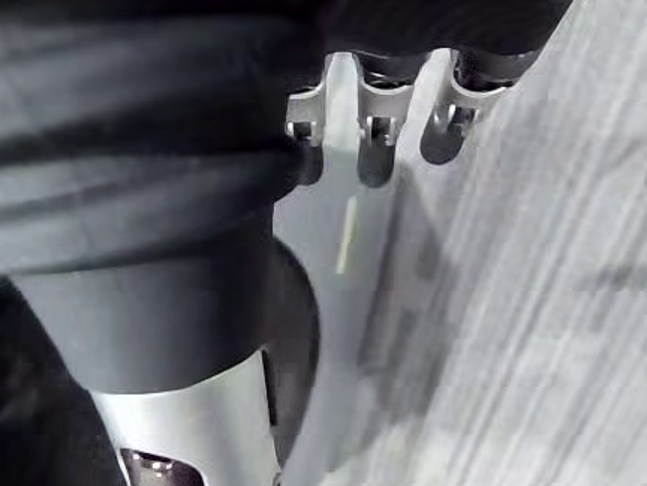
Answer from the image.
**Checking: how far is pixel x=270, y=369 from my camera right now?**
7.1 cm.

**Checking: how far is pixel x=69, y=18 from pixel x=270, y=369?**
5.2 cm.

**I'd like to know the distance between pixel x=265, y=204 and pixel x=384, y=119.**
11.1 cm.

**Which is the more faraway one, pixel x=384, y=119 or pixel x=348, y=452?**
Pixel x=348, y=452.

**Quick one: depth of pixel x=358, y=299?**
61.3 cm.

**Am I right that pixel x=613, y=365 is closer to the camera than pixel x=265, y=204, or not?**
No.

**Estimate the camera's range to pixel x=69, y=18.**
3.8 cm.

